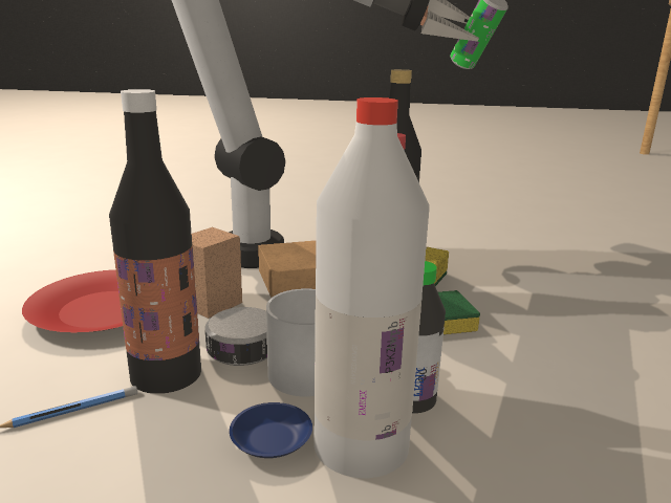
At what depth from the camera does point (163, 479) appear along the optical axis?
491mm

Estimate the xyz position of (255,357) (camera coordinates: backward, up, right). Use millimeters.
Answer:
(-653, -120, -90)

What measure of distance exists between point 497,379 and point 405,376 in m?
0.209

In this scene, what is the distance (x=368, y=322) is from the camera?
442 millimetres

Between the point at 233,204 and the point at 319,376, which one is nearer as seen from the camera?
the point at 319,376

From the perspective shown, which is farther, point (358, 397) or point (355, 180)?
point (358, 397)

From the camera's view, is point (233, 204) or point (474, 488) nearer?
point (474, 488)

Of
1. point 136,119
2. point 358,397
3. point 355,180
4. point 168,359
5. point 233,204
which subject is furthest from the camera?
point 233,204

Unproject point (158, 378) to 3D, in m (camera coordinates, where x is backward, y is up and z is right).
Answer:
(-0.597, -0.131, -0.182)

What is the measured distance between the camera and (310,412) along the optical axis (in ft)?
1.902

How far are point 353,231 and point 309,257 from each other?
0.431 metres

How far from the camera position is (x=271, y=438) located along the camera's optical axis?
53.6 centimetres

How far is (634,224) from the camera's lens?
1.160 m

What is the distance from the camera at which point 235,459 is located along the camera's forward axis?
0.515 m

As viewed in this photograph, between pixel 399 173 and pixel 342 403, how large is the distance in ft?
0.636

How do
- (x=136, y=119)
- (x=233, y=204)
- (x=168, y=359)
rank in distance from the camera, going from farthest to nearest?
(x=233, y=204), (x=168, y=359), (x=136, y=119)

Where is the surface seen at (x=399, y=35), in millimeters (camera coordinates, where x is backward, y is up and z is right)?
(-2773, 1035, 308)

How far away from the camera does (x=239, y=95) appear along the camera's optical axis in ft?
2.704

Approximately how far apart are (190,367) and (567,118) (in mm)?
2313

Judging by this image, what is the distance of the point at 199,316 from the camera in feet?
2.496

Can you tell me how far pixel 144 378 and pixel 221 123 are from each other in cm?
40.1

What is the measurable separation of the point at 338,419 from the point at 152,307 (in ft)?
0.711

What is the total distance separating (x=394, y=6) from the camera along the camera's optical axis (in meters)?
1.068
